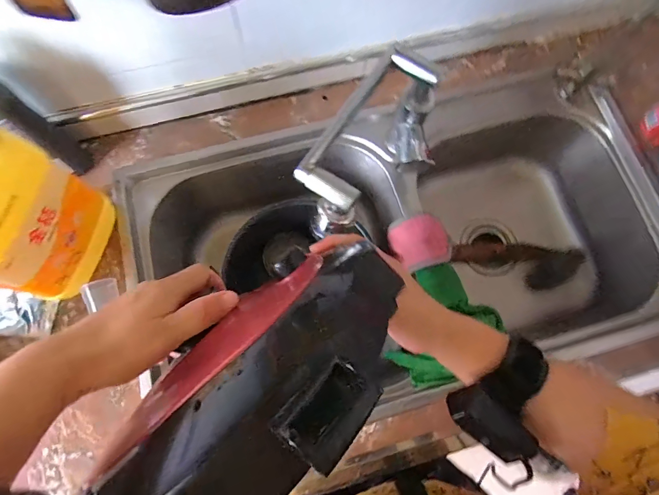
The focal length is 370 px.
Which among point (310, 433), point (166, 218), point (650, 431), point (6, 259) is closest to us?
point (310, 433)

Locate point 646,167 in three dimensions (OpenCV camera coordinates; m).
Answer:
(0.479, -0.121, 0.555)

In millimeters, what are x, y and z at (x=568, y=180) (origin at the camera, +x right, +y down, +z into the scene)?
(429, -120, 660)

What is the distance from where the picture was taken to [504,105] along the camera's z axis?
65.2 cm

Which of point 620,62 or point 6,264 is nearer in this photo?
point 6,264

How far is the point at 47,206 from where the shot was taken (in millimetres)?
398

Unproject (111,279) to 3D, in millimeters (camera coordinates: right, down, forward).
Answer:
(-292, 43, 492)

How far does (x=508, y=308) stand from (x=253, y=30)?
2.351 ft

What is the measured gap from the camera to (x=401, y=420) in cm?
46.0

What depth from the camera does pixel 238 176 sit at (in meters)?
0.592

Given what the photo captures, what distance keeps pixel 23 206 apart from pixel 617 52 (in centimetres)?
87.0

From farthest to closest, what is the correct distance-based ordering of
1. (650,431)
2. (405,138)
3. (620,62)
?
1. (620,62)
2. (405,138)
3. (650,431)

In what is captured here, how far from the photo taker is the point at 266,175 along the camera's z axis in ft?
1.967

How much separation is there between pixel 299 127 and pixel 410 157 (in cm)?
19.2

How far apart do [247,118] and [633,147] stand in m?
0.600

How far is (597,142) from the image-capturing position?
0.587 metres

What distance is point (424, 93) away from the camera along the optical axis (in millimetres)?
453

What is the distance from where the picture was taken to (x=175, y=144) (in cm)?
56.6

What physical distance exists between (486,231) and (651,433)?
0.477m

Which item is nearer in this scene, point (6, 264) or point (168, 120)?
point (6, 264)

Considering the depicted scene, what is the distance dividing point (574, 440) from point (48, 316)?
60.9cm

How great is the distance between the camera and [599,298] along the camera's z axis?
629mm

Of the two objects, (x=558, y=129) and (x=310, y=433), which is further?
(x=558, y=129)
